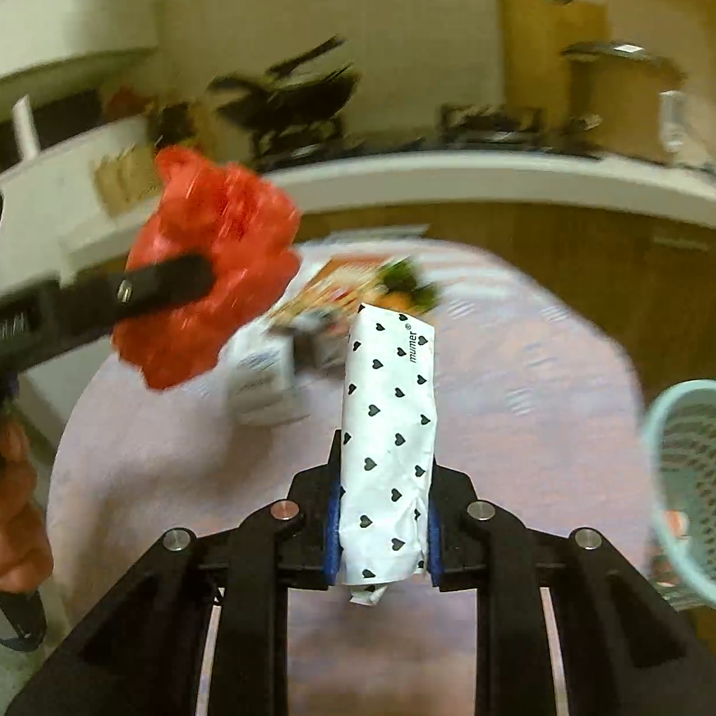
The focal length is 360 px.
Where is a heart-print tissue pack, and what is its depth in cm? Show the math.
Location: (389, 396)
Opposite edges: (341, 453), (432, 458)
Size in pixels = √((432 − 341)² + (458 − 453)²) = 91 px
Real size ≈ 2.5 cm
Distance = focal length × real size ÷ size in pixels = 360 × 2.5 ÷ 91 = 9.9 cm
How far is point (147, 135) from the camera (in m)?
0.654
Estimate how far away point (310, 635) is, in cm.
15.4
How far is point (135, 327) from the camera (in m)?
0.111
